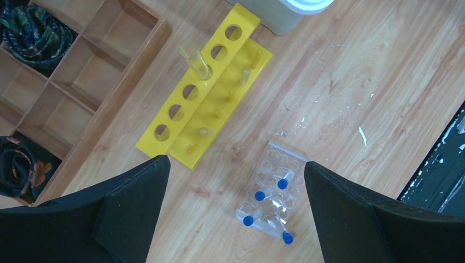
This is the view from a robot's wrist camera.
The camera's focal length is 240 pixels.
gripper advance to level with the brown wooden divided tray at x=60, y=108: 19.4 centimeters
the brown wooden divided tray left-right relation to gripper: left
